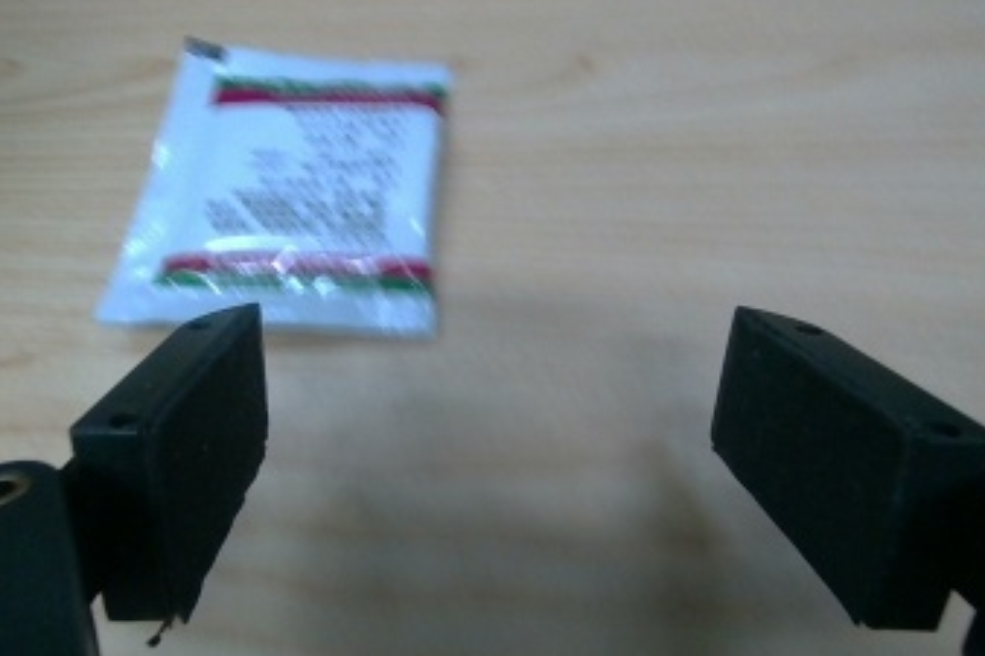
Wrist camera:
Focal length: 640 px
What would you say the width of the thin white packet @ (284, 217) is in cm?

About 6.9 cm across.

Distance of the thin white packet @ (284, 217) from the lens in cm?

13.9 cm.

